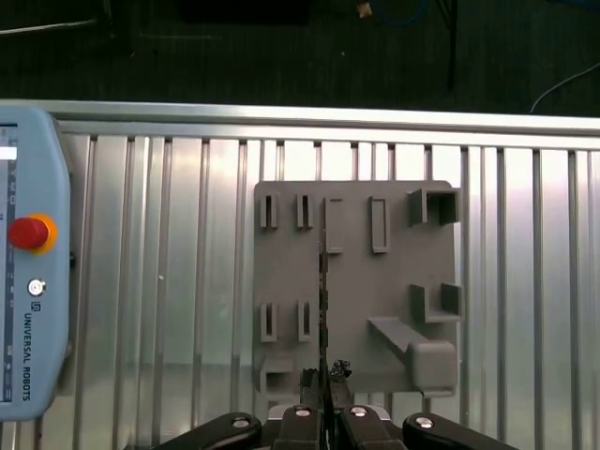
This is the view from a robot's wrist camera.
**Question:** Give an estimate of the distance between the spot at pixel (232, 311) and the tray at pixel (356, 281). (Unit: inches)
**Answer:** 5.2 inches

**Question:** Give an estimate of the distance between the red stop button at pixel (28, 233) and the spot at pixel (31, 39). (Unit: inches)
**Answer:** 49.7 inches

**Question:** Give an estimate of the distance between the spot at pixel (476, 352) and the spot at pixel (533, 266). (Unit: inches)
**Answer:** 4.3 inches

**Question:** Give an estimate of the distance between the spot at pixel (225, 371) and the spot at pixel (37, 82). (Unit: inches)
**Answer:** 50.9 inches

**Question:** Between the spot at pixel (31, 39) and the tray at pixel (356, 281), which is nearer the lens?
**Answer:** The tray at pixel (356, 281)

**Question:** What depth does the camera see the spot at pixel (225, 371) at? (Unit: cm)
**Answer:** 38.0 centimeters

